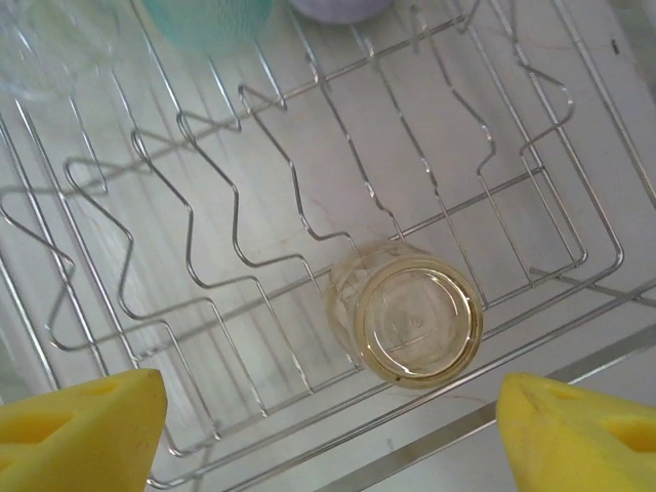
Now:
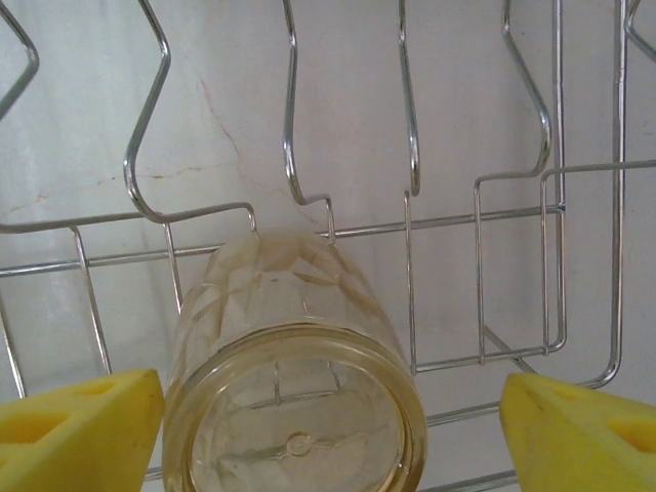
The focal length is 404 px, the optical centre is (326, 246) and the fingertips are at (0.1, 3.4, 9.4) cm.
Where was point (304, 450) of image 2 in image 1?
[420, 324]
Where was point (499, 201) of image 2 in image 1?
[499, 177]
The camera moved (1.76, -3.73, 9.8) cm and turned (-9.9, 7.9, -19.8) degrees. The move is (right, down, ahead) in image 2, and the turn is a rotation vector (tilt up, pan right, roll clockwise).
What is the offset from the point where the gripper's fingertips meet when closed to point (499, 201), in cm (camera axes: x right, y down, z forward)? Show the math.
Same point in image 1: (499, 177)
Lens distortion: small
With the camera's turn undone = (499, 177) rotated by (9.9, -7.9, 19.8) degrees = (466, 163)
Shift in y = 163 - 201 = -38 px
Pixels from centre = 163 - 246 = -83 px
Depth = (focal length · move down - pixels from centre · move ahead) / shift = (404 · (-3.73) - (-83) · 9.8) / (-38) = (-1506.92 - (-813.4)) / (-38) = -693.52 / (-38) = 18.3 cm
Right of the camera = (x - centre x) · depth / focal length = (499 - 326) · 18.3 / 404 = 7.8 cm
Down from the camera = (y - centre y) · depth / focal length = (201 - 246) · 18.3 / 404 = -2.0 cm
Offset = (right, down, depth) - fingertips = (7.8, -2.0, 18.3) - (0.1, 3.4, 9.4) = (7.7, -5.4, 8.9) cm
Between the fingers? no
